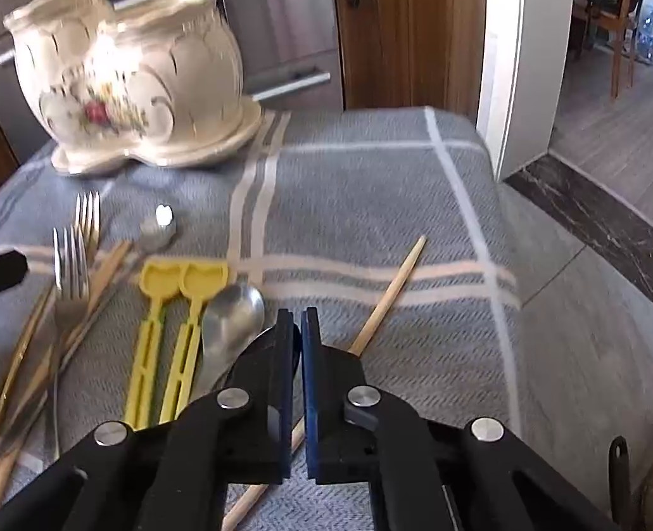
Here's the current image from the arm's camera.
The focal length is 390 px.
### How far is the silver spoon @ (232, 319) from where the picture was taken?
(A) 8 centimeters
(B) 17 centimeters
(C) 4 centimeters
B

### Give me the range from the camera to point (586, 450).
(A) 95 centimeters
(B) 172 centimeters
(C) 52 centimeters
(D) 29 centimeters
C

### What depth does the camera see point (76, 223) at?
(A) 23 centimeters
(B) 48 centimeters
A

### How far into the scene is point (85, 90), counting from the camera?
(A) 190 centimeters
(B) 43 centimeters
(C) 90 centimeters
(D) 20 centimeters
D

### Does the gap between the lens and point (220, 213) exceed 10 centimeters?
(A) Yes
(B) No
A

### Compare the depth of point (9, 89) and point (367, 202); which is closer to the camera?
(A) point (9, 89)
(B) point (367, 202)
B

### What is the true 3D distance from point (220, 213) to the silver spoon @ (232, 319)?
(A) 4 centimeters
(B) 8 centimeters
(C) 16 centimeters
B

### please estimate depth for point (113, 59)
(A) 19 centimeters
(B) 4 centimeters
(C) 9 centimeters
A

